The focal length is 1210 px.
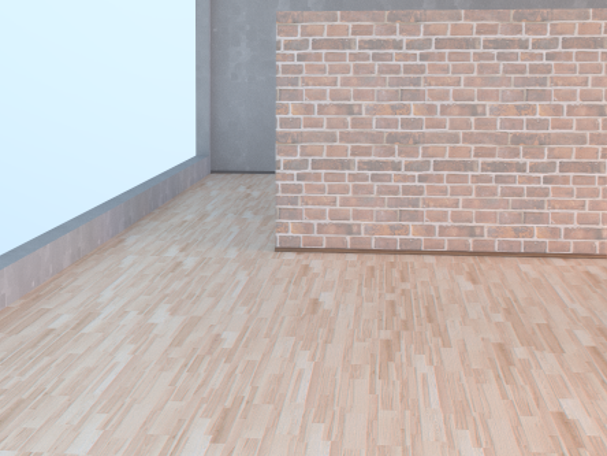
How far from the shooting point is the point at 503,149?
528 centimetres

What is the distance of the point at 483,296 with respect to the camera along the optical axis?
4452 millimetres

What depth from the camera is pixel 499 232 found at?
5332 millimetres

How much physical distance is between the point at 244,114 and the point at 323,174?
3.74 meters

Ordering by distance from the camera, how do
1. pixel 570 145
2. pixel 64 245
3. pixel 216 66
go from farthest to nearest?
pixel 216 66, pixel 570 145, pixel 64 245

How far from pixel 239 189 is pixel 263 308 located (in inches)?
150

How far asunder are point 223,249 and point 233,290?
97cm

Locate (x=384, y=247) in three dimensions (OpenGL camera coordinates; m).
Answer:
(0.35, -0.08, -5.37)

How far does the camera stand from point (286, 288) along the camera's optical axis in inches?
179

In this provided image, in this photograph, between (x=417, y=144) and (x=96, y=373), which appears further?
(x=417, y=144)

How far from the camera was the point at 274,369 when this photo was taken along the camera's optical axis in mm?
3375

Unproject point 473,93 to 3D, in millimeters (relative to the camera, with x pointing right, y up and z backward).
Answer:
(725, 576, -5259)

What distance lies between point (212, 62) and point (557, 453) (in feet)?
21.6

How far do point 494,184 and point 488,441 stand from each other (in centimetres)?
264

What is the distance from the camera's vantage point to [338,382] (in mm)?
3249

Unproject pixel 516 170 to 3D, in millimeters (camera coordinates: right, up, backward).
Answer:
(905, 249, -5292)

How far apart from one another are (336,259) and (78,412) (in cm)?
241

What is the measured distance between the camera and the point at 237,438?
276 centimetres

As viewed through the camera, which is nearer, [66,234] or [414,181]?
[66,234]

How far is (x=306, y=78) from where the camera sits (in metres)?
5.30

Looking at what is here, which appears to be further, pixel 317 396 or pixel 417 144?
pixel 417 144

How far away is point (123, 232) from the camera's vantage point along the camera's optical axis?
5.96 metres

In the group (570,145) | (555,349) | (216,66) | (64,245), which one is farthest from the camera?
(216,66)
